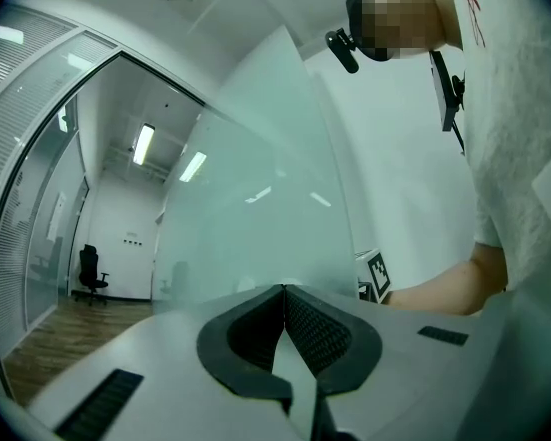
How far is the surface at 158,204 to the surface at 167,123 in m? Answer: 2.13
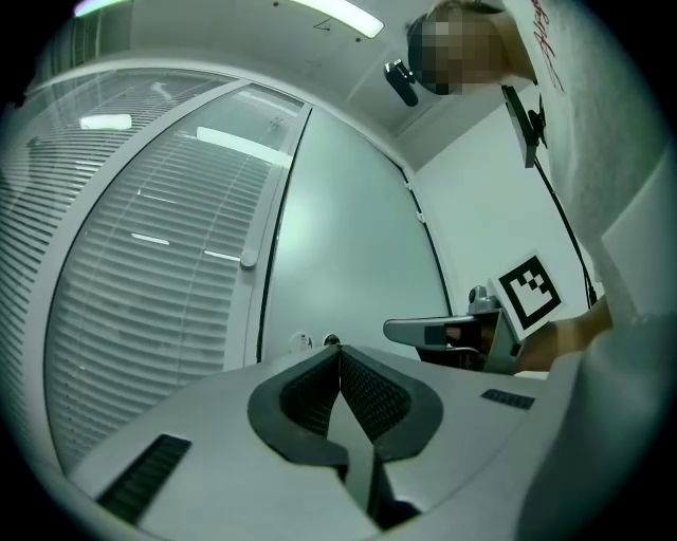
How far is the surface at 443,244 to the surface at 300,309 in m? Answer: 1.06
